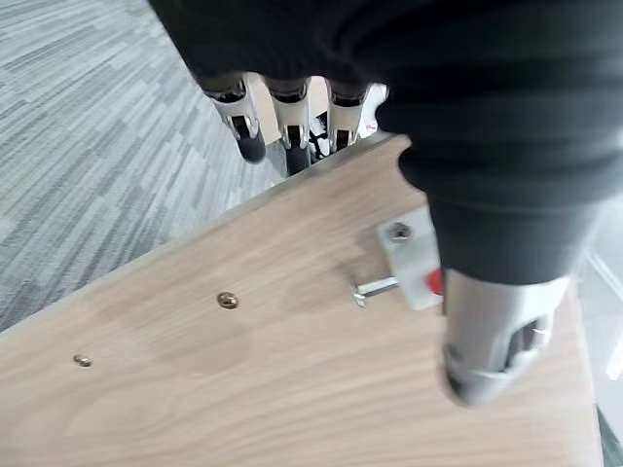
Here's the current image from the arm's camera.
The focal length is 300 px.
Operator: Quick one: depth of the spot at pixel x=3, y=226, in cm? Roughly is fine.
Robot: About 68 centimeters.
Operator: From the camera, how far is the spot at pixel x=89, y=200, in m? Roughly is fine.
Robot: About 0.89 meters.
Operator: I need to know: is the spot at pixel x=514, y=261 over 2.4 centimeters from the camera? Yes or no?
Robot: Yes.
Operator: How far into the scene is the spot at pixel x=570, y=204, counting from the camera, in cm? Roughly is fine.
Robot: About 5 centimeters.
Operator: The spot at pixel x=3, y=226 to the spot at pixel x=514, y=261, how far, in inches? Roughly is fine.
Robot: About 38 inches.
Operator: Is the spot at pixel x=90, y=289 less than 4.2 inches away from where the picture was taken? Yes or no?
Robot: No.
